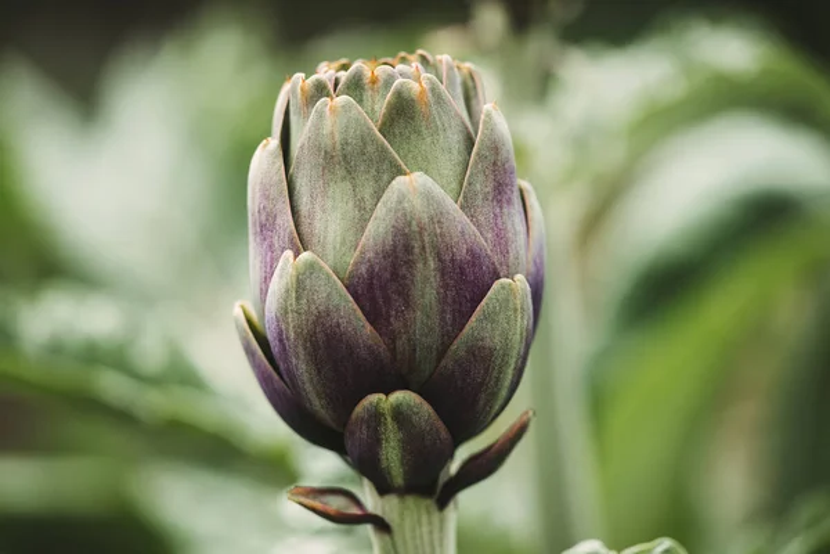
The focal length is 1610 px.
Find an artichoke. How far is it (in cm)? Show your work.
Pixel: (393, 272)
Edge pixels: (376, 521), (381, 60)
Size in pixels = √((381 - 376)² + (521 - 60)²) = 461 px
Real size ≈ 10.8 cm
Distance from the camera = focal length · real size / size in pixels = 1610 · 10.8 / 461 = 37.7 cm
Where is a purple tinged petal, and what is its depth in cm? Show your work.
Pixel: (419, 273)
Edge pixels: (417, 387), (419, 173)
Size in pixels = √((419 - 417)² + (387 - 173)²) = 214 px
Real size ≈ 4.9 cm
Distance from the camera = focal length · real size / size in pixels = 1610 · 4.9 / 214 = 36.9 cm
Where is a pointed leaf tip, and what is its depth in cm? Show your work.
Pixel: (336, 506)
Edge pixels: (289, 490), (390, 528)
Size in pixels = √((390 - 289)² + (528 - 490)²) = 108 px
Real size ≈ 2.7 cm
Distance from the camera = focal length · real size / size in pixels = 1610 · 2.7 / 108 = 40.2 cm
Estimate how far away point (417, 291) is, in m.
0.372
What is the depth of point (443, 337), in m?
0.375
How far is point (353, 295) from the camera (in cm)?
37.4
